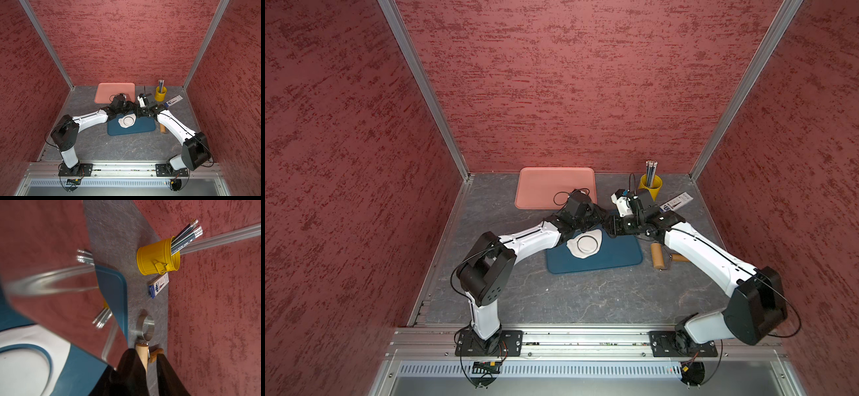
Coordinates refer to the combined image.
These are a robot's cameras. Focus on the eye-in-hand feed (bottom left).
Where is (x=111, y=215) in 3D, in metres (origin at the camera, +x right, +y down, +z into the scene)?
(-0.046, -0.196, 0.282)

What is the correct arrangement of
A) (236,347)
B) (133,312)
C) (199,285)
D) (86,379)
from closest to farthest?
(86,379), (133,312), (236,347), (199,285)

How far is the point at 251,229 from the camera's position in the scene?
1.364 feet

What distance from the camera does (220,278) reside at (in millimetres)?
487

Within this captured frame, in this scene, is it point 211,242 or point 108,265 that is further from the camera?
point 211,242

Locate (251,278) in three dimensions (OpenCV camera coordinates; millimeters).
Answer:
(507, -77, 418)

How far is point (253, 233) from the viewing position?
16.49 inches

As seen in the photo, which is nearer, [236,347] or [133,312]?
[133,312]

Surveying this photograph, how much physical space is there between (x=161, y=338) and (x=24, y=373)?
17.87 inches

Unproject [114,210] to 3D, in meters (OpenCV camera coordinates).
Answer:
(-0.040, -0.213, 0.288)

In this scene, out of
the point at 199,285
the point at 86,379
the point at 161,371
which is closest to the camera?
the point at 161,371

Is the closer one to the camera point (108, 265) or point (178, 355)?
point (108, 265)

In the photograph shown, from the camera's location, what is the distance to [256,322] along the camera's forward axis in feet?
1.296

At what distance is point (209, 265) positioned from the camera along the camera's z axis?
52.0 centimetres

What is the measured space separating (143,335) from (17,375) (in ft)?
0.998

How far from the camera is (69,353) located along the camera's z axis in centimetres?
19.5

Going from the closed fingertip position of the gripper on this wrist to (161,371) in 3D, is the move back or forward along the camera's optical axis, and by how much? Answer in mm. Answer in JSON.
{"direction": "back", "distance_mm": 19}

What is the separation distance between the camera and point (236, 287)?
0.446 m

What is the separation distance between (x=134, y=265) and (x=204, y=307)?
41.3 centimetres

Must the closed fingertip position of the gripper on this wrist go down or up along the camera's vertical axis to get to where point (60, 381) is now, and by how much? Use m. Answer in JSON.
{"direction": "down", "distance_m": 0.074}

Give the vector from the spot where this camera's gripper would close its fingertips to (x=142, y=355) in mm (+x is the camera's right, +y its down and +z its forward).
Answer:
(29, 105, 222)

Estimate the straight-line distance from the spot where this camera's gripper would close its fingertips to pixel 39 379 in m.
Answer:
0.153

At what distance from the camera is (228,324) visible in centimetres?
44.9

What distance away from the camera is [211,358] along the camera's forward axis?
0.474 m

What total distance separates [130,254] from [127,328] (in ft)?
0.673

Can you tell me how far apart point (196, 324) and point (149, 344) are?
28.8 cm

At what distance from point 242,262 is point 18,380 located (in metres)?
0.733
